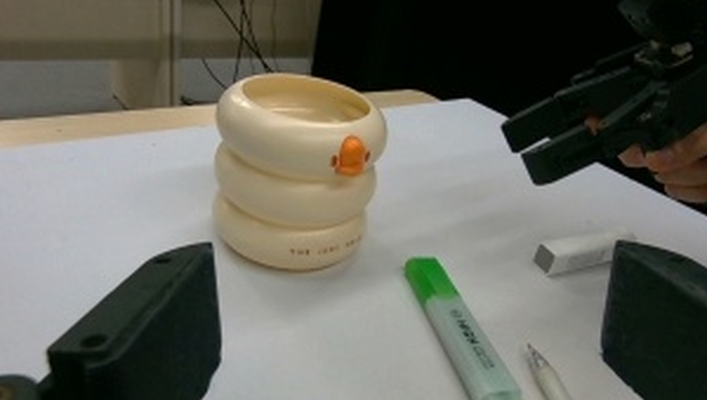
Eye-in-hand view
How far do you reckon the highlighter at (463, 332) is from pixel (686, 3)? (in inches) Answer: Roughly 8.6 inches in a straight line.
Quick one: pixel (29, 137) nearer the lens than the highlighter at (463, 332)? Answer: no
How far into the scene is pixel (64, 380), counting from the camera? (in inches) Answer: Its depth is about 2.4 inches.
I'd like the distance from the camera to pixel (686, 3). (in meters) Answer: 0.276 meters from the camera.
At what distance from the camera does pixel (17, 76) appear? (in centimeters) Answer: I'd estimate 221.2 centimeters.
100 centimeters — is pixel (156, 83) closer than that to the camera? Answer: no
